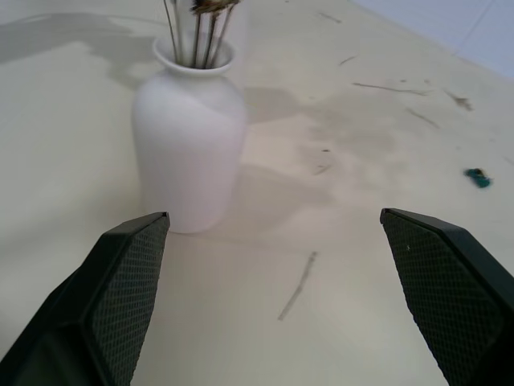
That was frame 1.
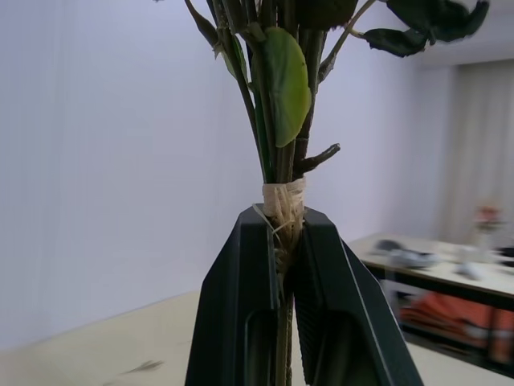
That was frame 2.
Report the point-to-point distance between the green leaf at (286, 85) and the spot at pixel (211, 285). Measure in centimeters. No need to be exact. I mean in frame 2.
~5 cm.
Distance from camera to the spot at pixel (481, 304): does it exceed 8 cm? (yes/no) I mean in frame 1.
No.
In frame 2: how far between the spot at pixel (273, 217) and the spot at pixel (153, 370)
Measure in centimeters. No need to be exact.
~44 cm.
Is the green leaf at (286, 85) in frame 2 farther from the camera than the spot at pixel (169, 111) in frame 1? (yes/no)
No.
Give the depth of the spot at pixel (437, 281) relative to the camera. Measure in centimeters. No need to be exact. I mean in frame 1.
~7 cm.
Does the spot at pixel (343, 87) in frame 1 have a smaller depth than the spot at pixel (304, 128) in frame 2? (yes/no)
No.
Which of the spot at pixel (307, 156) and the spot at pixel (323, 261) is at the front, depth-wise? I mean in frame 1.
The spot at pixel (323, 261).
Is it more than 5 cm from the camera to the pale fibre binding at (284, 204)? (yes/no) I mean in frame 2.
Yes.
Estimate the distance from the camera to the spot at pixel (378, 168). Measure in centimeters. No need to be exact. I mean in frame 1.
~36 cm.
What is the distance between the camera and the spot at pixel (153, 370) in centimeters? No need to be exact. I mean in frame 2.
~42 cm.
